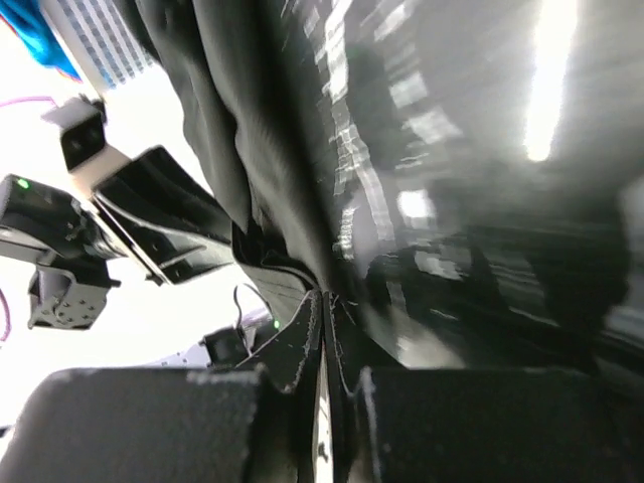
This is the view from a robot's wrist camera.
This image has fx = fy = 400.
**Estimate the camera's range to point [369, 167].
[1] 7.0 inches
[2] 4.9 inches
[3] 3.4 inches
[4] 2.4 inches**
3

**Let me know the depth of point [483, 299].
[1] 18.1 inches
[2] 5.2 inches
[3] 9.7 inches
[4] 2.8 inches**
4

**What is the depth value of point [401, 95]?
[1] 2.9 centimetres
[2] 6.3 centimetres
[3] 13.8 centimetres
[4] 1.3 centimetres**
2

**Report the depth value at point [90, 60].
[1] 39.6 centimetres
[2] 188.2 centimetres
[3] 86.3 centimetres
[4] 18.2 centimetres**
1

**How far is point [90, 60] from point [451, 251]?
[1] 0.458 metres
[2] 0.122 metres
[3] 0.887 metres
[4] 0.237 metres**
1

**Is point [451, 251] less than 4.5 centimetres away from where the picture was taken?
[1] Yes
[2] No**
2

